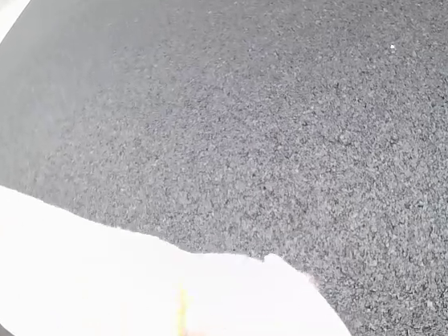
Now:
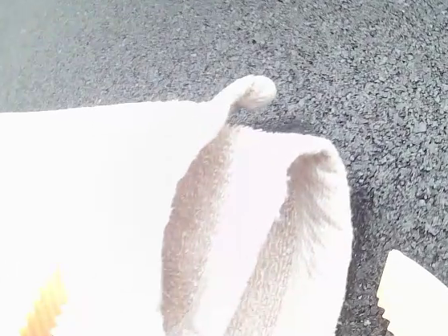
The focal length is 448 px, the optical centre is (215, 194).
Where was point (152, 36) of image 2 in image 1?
[182, 164]
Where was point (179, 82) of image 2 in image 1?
[204, 209]
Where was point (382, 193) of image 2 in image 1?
[342, 303]
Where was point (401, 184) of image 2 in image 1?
[355, 298]
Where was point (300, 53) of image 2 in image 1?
[297, 202]
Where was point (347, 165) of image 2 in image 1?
[321, 284]
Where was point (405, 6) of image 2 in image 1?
[376, 174]
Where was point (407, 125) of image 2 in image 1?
[363, 261]
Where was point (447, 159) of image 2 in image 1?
[386, 284]
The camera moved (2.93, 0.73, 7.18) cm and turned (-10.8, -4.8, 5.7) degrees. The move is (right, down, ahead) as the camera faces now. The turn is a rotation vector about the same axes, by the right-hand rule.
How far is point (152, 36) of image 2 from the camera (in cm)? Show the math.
Match in image 1: (182, 164)
Lens distortion: too large to triangulate
Depth: about 21.0 cm
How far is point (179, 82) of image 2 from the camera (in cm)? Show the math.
Match in image 1: (204, 209)
Lens distortion: small
With the camera's turn undone = (204, 209) rotated by (10.8, 4.8, -5.7) degrees = (239, 123)
Parallax in x = 239 - 179 = 60 px
Pixels from centre = 239 - 215 = 24 px
Depth = (focal length * move right - pixels from centre * move ahead) / parallax = (448 * 2.93 - 24 * 7.18) / 60 = (1312.64 - 172.32) / 60 = 1140.32 / 60 = 19.0 cm
